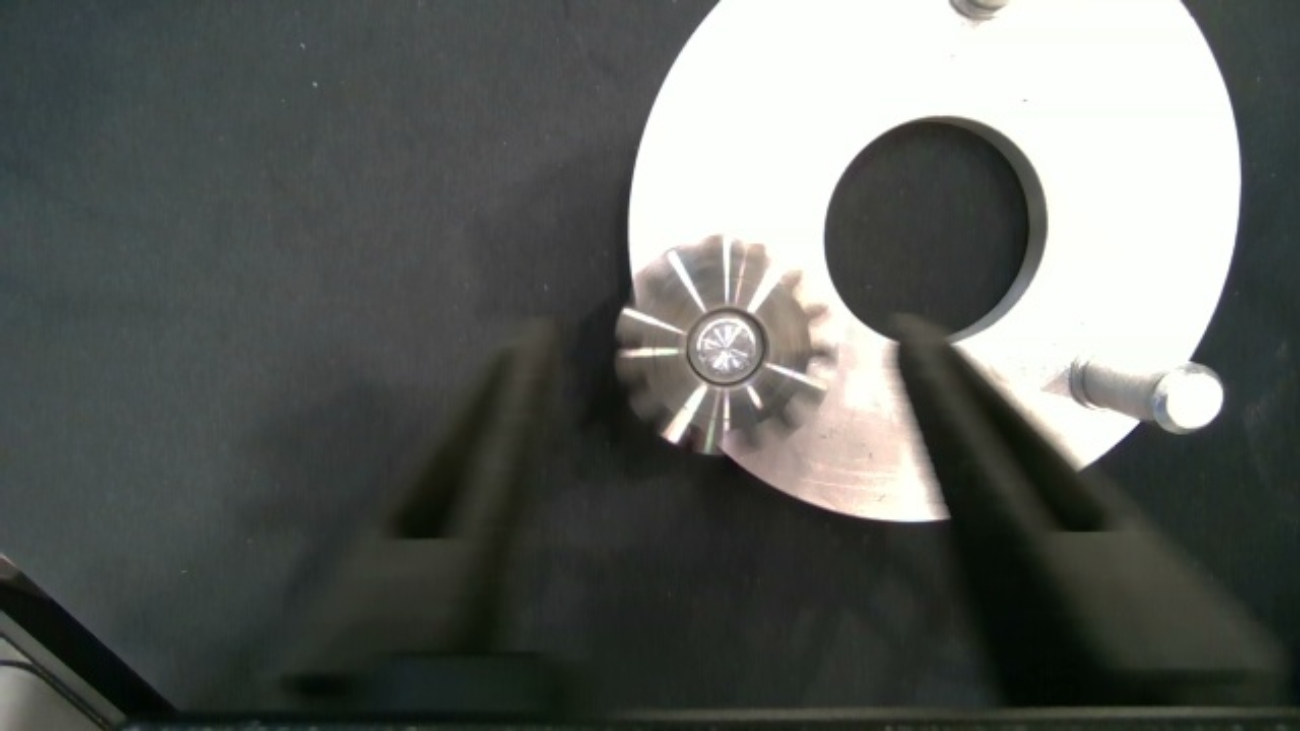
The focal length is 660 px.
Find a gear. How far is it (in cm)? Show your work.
Location: (724, 352)
Opposite edges: (619, 376), (823, 312)
Apparent size = √((823 − 619)² + (376 − 312)²) = 214 px
Actual size ≈ 3.8 cm
Depth = focal length × actual size / apparent size = 660 × 3.8 / 214 = 11.7 cm
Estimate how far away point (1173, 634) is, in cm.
6.5
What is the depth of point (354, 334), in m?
0.154
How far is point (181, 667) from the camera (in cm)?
17.2
